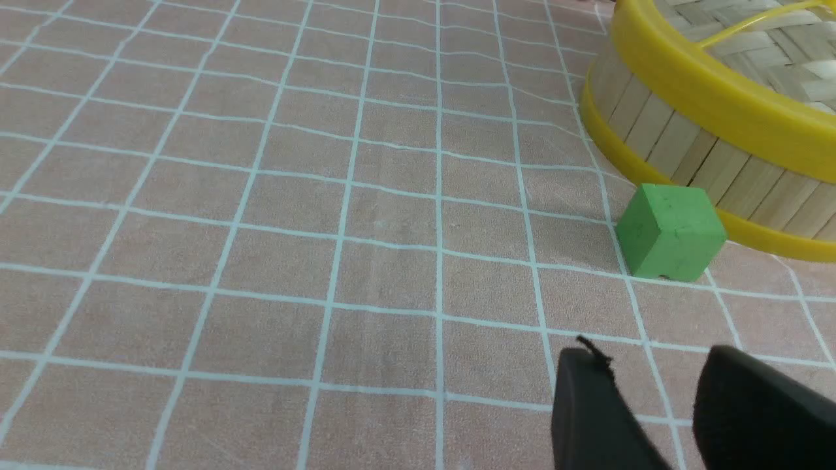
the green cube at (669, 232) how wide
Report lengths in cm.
5.4
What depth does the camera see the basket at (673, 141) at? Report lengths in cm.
32.1
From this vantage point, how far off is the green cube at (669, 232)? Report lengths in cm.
27.7
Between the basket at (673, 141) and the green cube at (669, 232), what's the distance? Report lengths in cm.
7.0
